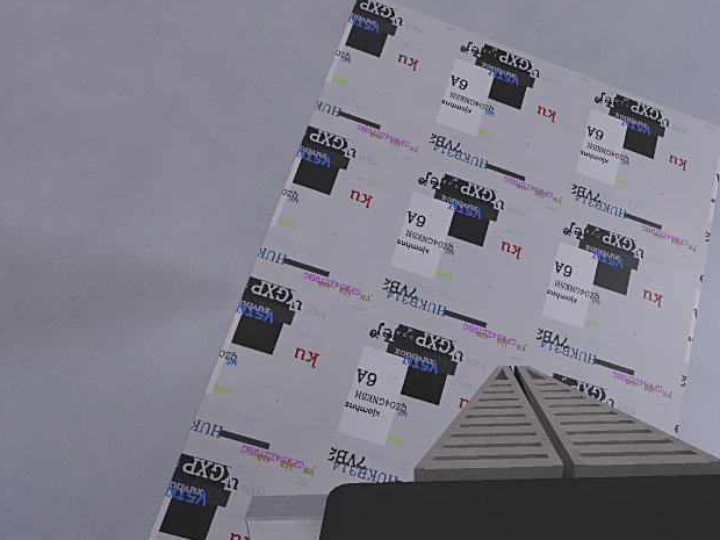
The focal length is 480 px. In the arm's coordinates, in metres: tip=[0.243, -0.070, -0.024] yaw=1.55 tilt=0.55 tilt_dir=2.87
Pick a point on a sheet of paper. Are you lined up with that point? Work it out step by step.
Sheet of paper: at (443, 271)
Going straight down, the gripper lands at: (459, 367)
Offset right in the picture ≈ -0.006 m
Offset up in the picture ≈ 0.044 m
Picture right, in the arm's axes = (cos(yaw), sin(yaw)) = (cos(1.55), sin(1.55)) = (0.021, 1.000)
Picture up, in the arm's axes = (-sin(yaw), cos(yaw)) = (-1.000, 0.021)
Move = offset right × picture right + offset up × picture up = -0.006 × (0.021, 1.000) + 0.044 × (-1.000, 0.021) = (-0.044, -0.005) m
Target = tip + move = (0.243, -0.070) + (-0.044, -0.005) = (0.199, -0.075) m
Length of the move = √((-0.044)² + (-0.005)²) = 0.044 m
Lined up (within 0.02 m)? 0.044 ≥ 0.02, so no
